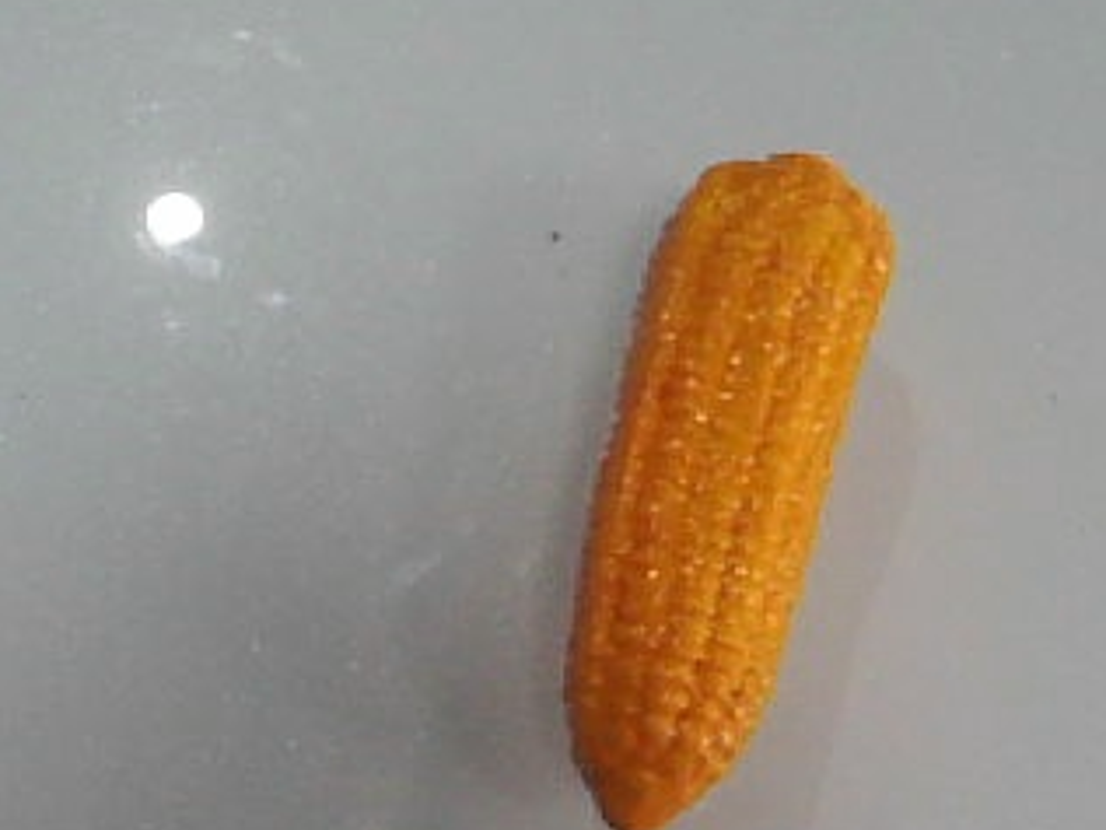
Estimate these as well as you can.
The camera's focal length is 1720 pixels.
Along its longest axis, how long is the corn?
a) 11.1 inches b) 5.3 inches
b) 5.3 inches
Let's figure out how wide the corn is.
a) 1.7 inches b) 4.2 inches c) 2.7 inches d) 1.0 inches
a) 1.7 inches
